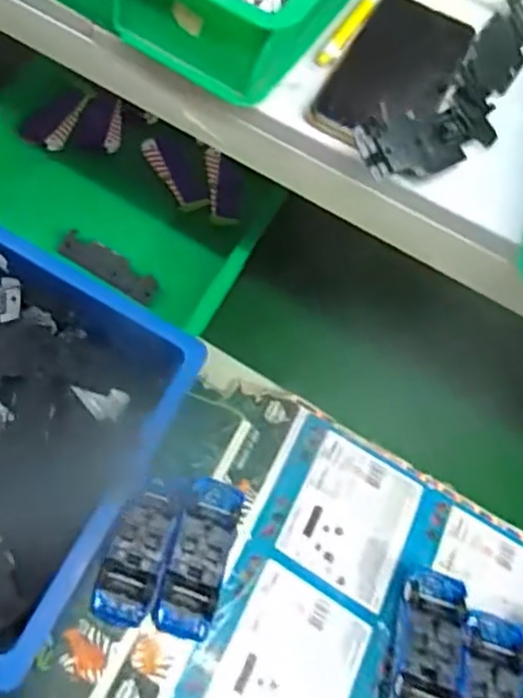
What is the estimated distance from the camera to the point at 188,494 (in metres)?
0.640

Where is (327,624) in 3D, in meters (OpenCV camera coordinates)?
(0.053, 0.242, 0.670)

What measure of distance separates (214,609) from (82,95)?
1.985 feet

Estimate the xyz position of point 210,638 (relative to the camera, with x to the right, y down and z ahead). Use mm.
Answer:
(-51, 251, 644)

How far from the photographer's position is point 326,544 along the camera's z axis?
0.695 metres

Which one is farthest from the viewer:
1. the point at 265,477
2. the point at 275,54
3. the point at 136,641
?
the point at 265,477

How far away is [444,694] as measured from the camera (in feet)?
2.095

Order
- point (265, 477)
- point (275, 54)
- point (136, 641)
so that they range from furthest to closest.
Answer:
point (265, 477) → point (136, 641) → point (275, 54)

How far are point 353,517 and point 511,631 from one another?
0.509 feet

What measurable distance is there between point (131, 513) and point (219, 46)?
1.390ft

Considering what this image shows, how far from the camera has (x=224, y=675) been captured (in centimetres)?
63.6

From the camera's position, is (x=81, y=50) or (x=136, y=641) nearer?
(x=81, y=50)

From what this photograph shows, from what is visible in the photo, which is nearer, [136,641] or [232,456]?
[136,641]

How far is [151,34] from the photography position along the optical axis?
0.407 m

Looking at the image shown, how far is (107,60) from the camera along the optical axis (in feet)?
1.482

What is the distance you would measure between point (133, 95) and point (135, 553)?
15.92 inches

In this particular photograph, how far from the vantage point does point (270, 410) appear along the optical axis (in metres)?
0.732

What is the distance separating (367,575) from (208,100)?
479 mm

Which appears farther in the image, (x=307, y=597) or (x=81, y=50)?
(x=307, y=597)

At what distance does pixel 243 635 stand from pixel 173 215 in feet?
1.472

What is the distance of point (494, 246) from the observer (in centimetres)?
43.4

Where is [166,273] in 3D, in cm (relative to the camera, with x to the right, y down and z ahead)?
(-11.6, -9.2, 77.6)

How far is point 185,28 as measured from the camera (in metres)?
0.392
